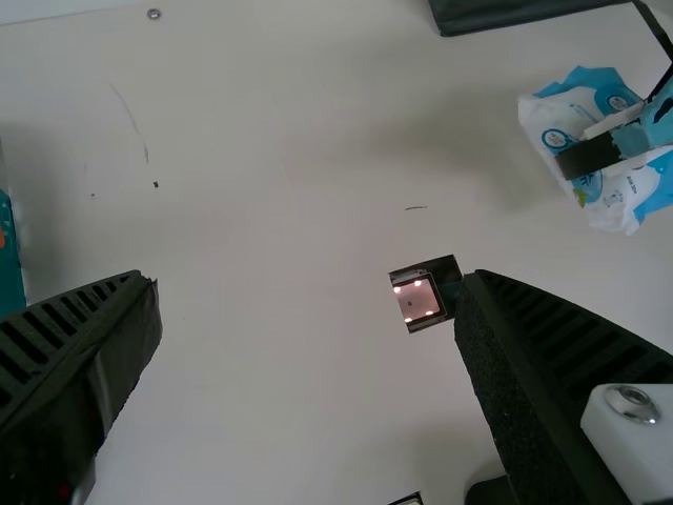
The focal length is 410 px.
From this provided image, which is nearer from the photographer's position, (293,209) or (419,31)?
(293,209)

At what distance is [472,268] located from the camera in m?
0.410

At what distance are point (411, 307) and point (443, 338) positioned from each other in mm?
41

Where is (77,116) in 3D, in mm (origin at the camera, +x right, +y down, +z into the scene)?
(-260, -130, 406)

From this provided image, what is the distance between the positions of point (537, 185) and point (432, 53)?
19.8 centimetres

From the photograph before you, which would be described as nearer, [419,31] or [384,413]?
[384,413]

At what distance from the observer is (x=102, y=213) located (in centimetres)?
38.2

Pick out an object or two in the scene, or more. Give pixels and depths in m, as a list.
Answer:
- held pack (569, 109): 0.336 m

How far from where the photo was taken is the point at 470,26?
0.487 metres

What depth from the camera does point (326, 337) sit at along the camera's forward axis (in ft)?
1.223

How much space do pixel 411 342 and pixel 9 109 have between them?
451mm

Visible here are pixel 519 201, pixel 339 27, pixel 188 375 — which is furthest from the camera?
pixel 339 27

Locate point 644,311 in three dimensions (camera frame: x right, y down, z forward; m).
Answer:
(0.317, 0.068, 0.418)

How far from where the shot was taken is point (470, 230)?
421mm

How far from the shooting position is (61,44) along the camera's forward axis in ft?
1.402

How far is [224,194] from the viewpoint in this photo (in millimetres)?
401

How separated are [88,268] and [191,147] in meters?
0.149

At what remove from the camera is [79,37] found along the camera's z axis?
1.419ft
